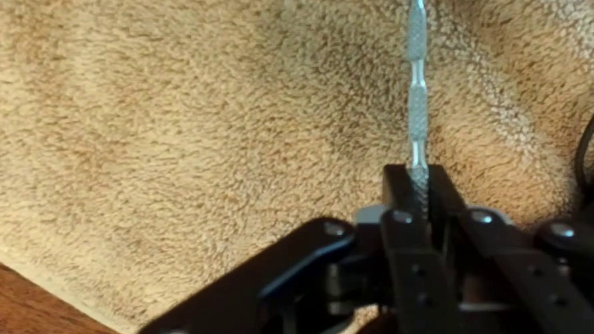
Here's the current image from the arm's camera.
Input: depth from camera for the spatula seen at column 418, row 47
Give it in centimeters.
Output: 15.9 centimeters
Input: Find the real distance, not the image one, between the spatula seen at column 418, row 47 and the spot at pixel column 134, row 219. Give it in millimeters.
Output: 131 millimeters
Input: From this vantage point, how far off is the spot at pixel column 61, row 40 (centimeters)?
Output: 17.4 centimeters
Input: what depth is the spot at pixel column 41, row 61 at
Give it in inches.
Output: 6.9 inches
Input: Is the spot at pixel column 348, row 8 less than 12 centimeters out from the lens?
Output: no
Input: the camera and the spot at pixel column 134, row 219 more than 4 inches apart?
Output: yes
